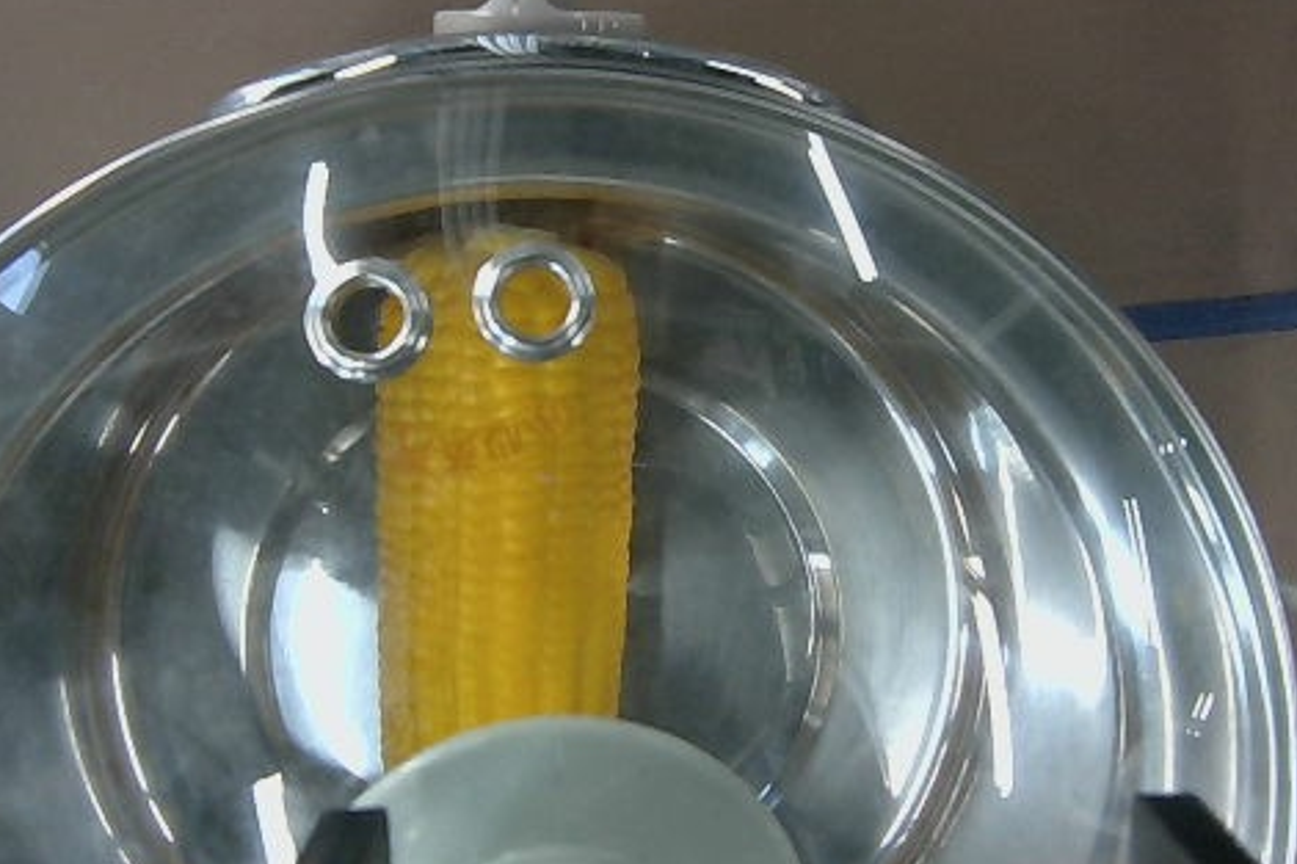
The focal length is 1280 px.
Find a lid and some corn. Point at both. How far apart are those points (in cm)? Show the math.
Lid: at (492, 376), depth ≈ 23.1 cm
Corn: at (503, 456), depth ≈ 23.5 cm
Difference in the image plane ≈ 1.5 cm
Depth difference = 23.5 − 23.1 = 0.4 cm
Total distance = √(difference in the image plane² + depth difference²) = √(1.5² + 0.4²) = 1.6 cm
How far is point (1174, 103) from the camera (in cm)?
32.6
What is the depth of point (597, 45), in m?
0.188
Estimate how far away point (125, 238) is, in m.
0.189
